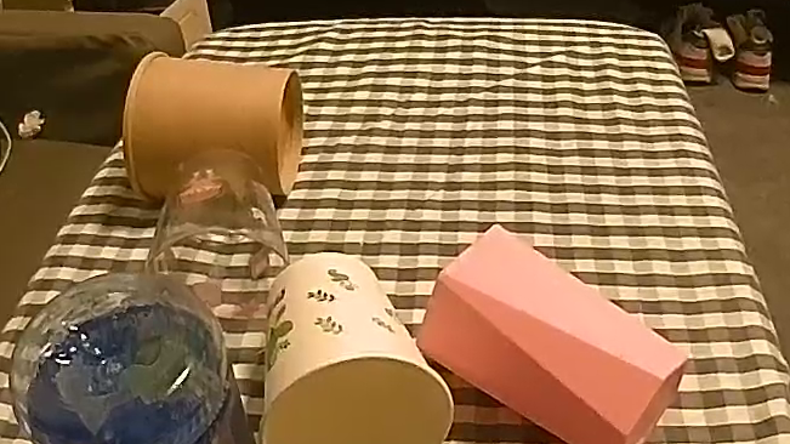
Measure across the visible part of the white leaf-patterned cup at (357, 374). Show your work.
Actual size ~ 6.4 cm
Endpoints: (266, 368), (443, 380)
Size in the image = sqrt((443 - 266)**2 + (380 - 368)**2) = 177 px
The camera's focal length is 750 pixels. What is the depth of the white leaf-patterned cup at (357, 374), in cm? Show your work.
Depth = focal length * actual size / size in the image = 750 * 6.4 / 177 = 27.1 cm
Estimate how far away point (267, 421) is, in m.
0.256
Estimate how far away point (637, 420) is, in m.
0.260
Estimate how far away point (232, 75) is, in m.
0.395
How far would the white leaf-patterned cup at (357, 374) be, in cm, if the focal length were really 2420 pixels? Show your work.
Depth = focal length * actual size / size in the image = 2420 * 6.4 / 177 = 87.5 cm
